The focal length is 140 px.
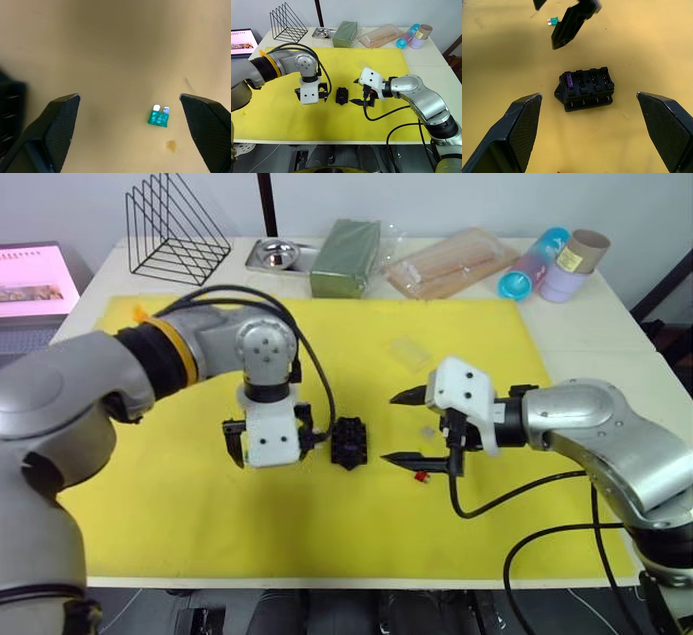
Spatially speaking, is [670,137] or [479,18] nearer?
[670,137]

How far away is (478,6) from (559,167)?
0.291 m

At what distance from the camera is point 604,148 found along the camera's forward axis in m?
0.158

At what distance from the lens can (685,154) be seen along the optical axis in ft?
0.201

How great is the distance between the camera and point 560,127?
0.548 ft

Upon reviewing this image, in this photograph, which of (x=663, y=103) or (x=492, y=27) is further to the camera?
(x=492, y=27)

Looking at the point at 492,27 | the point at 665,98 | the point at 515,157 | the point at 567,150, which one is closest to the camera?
the point at 515,157

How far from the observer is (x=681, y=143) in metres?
0.062

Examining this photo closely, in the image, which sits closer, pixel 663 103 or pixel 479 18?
pixel 663 103

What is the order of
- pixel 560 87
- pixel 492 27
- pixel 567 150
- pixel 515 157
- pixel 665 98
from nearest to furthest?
pixel 515 157 → pixel 665 98 → pixel 567 150 → pixel 560 87 → pixel 492 27

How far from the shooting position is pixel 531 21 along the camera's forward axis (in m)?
0.246

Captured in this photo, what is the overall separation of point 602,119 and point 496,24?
0.745 feet

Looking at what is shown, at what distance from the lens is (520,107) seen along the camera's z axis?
0.231ft

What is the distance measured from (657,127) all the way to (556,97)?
0.125 m

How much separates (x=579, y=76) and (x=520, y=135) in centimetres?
12.2

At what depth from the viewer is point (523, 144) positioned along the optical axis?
0.226 feet

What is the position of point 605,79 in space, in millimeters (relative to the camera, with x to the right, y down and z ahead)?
(35, -7, 183)

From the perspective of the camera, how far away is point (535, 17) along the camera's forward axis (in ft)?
0.825

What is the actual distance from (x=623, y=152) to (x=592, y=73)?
9.8 centimetres

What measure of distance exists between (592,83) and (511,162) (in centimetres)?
13.1

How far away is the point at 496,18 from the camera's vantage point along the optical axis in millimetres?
241

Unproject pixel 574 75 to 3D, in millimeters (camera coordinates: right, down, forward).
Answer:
(-4, -12, 182)

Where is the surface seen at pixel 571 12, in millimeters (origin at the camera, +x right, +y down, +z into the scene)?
(-7, -75, 146)
